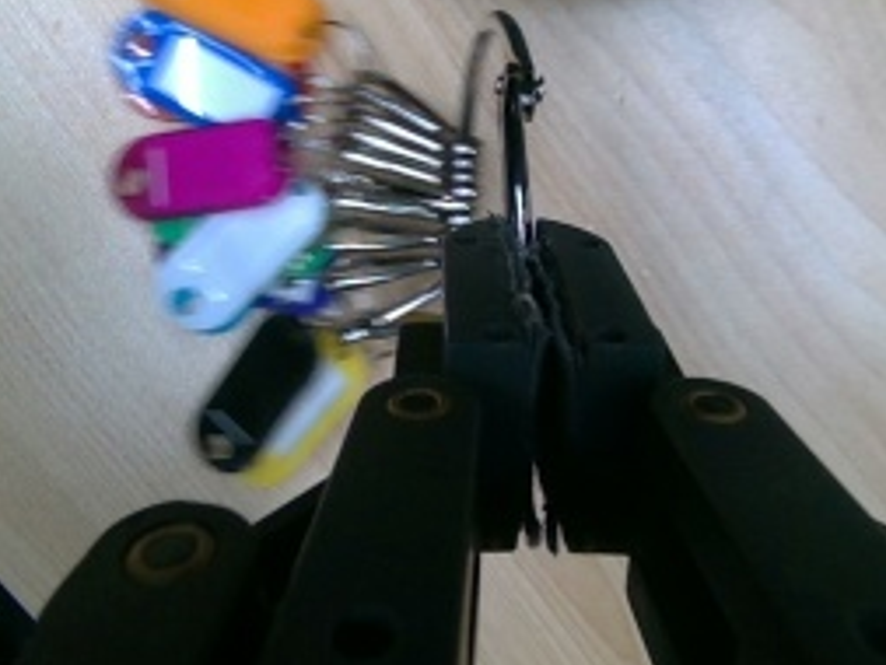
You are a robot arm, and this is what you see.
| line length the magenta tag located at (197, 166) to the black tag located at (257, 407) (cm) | 6.6 |
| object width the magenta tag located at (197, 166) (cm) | 2.2 |
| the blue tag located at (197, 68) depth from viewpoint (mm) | 189 |
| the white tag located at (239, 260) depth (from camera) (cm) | 18.9 |
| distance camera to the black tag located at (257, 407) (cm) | 20.4 |
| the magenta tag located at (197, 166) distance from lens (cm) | 18.4 |
